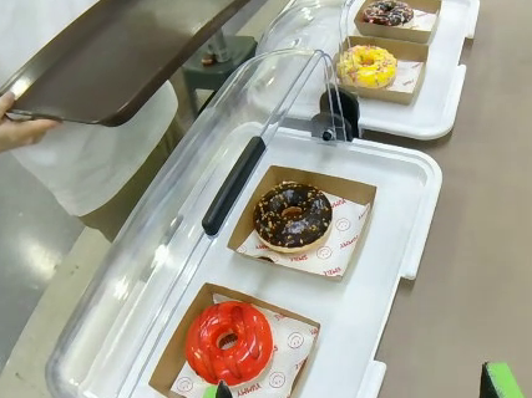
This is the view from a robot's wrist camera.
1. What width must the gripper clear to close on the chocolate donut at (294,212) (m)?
0.092 m
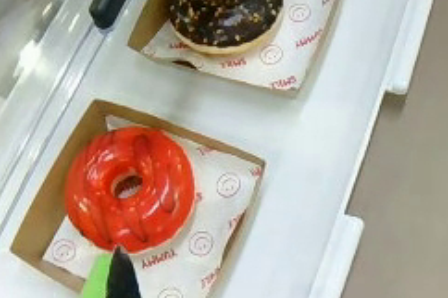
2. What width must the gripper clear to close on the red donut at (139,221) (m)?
0.091 m
